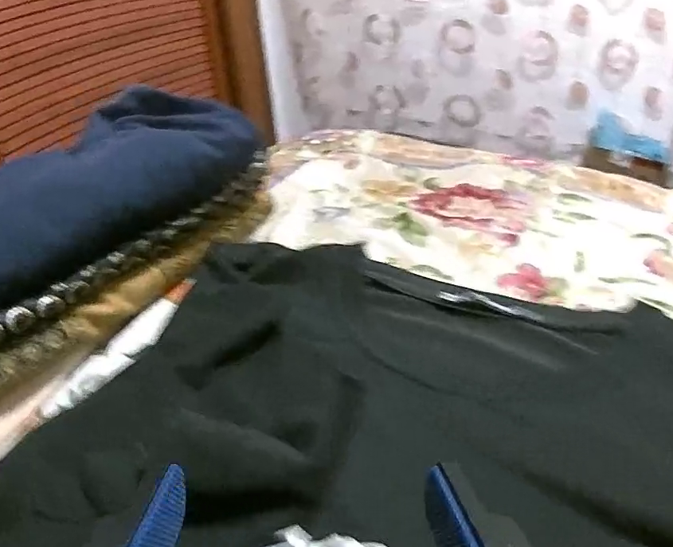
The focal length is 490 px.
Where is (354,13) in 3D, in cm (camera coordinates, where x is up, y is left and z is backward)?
(114.7, -9.2, -201.1)

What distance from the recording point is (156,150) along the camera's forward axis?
1.025 ft

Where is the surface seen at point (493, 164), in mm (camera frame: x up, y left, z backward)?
(300, -416, -1291)

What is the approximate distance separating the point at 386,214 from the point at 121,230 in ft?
2.555

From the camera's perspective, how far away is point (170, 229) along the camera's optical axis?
315 millimetres

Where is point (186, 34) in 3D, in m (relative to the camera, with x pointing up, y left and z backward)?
(0.634, 0.371, -1.175)

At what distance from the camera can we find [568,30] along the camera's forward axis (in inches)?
65.29

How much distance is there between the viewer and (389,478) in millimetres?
203

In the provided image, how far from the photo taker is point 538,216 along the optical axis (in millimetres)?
1013

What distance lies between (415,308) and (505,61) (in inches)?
74.39

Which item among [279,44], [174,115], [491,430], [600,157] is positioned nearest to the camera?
[491,430]

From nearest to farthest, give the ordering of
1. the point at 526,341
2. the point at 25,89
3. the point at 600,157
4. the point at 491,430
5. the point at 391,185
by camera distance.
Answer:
1. the point at 491,430
2. the point at 526,341
3. the point at 25,89
4. the point at 391,185
5. the point at 600,157

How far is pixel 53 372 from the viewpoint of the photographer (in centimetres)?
26.2

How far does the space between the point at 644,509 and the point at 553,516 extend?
0.045m

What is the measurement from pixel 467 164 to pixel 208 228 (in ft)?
3.492

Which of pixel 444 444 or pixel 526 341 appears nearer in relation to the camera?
pixel 444 444

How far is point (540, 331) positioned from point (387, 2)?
204.3cm

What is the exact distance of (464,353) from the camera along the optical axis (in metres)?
0.266

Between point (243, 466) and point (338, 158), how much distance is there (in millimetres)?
1189

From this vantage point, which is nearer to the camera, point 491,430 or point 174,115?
point 491,430

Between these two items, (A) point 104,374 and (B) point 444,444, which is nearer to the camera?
(B) point 444,444

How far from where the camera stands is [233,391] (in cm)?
25.4

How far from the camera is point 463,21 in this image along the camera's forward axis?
183.6 centimetres
